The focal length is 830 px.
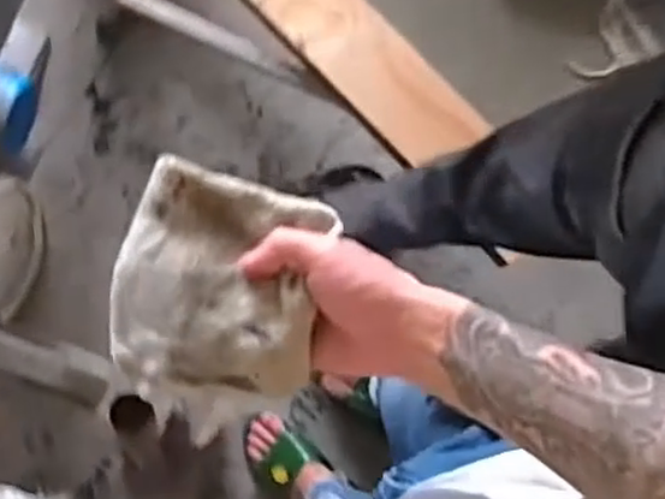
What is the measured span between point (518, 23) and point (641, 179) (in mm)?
961

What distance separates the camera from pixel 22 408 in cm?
122.6

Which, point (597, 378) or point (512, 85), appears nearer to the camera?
point (597, 378)

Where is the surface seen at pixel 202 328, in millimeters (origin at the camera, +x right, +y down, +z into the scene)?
(-80, 49, 509)

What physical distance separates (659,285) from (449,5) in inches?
43.33

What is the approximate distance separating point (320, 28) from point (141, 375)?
826 mm

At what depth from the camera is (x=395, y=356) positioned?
49.1 centimetres

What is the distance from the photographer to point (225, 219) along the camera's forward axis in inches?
20.23

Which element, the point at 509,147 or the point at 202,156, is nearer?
the point at 509,147

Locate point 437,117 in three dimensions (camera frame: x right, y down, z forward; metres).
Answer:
(0.138, -0.182, 1.268)

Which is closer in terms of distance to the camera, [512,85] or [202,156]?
[202,156]

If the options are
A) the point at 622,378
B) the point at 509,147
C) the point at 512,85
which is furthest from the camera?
the point at 512,85

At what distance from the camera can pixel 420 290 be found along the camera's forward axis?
493 millimetres

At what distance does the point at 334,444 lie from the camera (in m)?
1.34

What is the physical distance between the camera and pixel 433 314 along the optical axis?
19.09 inches

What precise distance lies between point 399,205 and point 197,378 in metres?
0.57

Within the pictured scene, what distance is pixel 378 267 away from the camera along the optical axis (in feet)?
1.64

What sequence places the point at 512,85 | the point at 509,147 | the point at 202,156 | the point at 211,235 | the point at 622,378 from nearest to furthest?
the point at 622,378 → the point at 211,235 → the point at 509,147 → the point at 202,156 → the point at 512,85

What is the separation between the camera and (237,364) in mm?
514

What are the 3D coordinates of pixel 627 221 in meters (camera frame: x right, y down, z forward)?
(0.196, -0.015, 0.636)

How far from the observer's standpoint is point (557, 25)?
1526mm

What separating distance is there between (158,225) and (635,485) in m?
0.29

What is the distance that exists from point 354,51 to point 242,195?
785 millimetres
